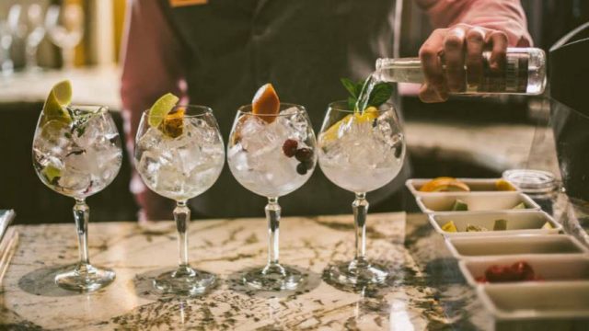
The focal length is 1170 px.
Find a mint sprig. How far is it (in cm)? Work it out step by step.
Pixel: (374, 97)
Opposite edges: (343, 86), (391, 95)
Span in the image = √((391 - 343)² + (95 - 86)²) = 49 px
True span ≈ 5.3 cm
Distance from the camera = focal length × true span / span in the image = 1170 × 5.3 / 49 = 126.6 cm
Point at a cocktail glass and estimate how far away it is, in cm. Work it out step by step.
Pixel: (180, 181)
Opposite edges: (180, 106), (182, 293)
Span in the image = √((182 - 180)² + (293 - 106)²) = 187 px
True span ≈ 20.4 cm
Distance from the camera = focal length × true span / span in the image = 1170 × 20.4 / 187 = 127.6 cm
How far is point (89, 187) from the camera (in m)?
1.29
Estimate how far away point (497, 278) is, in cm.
113.9
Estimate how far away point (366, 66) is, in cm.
178.5
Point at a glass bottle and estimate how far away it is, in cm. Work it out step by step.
Pixel: (491, 83)
Opposite edges: (374, 74), (545, 74)
Span in the image = 545 - 374 = 171 px
True span ≈ 18.7 cm
Distance from the camera = focal length × true span / span in the image = 1170 × 18.7 / 171 = 127.9 cm
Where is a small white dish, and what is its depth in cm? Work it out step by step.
Pixel: (489, 221)
Opposite edges: (430, 222), (561, 226)
Span in the image = √((561 - 430)² + (226 - 222)²) = 131 px
True span ≈ 14.6 cm
Distance from the camera = focal length × true span / span in the image = 1170 × 14.6 / 131 = 130.4 cm
